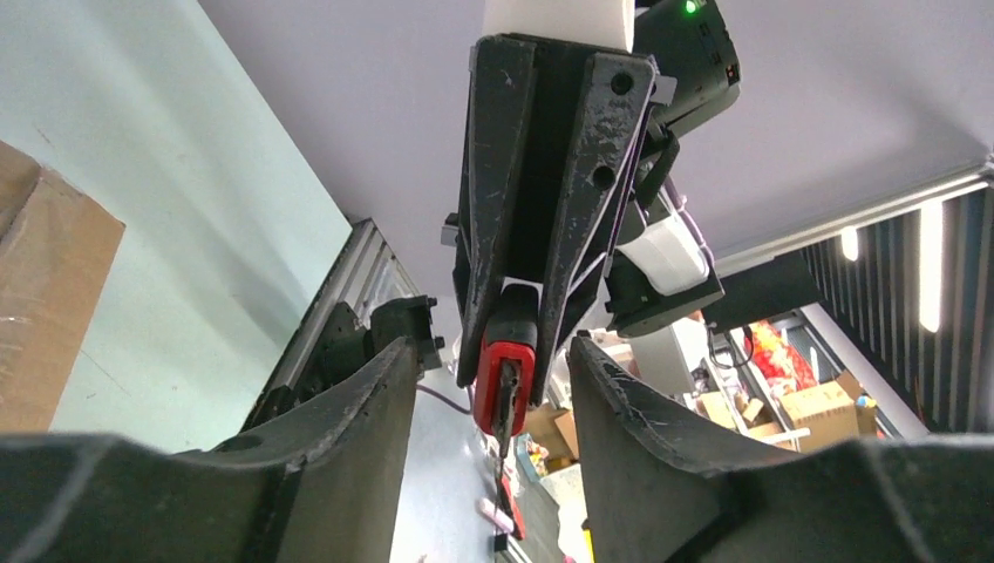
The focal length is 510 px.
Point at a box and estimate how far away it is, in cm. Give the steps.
Position in the image: (819, 407)
Edge pixels: (792, 425), (854, 404)
Span in pixels = sqrt((854 - 792)**2 + (425 - 404)**2) = 65 px
Actual span ~ 45.9 cm
Depth = focal length * actual span / span in pixels = 510 * 45.9 / 65 = 360.1 cm
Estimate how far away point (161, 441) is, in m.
0.380
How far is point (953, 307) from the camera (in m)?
2.953
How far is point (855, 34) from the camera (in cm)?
66.6
